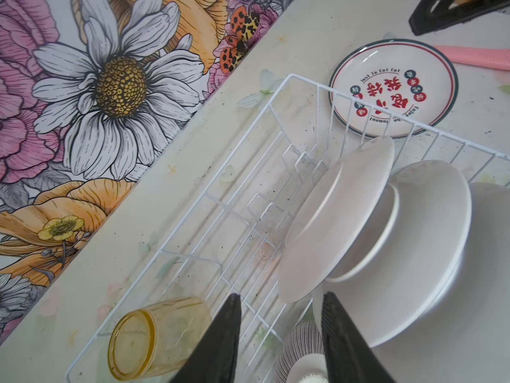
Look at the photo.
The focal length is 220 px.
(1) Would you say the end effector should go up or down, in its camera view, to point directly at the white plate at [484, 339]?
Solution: Down, as the camera sees it.
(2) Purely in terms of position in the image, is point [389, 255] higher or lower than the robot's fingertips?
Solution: In the image, point [389, 255] appears higher than the robot's fingertips.
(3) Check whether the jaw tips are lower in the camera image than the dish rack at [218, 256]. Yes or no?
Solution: Yes.
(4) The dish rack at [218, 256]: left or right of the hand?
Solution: Left for the dish rack.
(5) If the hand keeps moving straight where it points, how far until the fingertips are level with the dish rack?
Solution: Roughly 21.5 cm.
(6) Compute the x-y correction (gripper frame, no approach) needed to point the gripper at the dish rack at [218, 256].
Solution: You'd move 10.4 cm to the left and 17.7 cm down.
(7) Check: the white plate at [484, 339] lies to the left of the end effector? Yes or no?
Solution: No
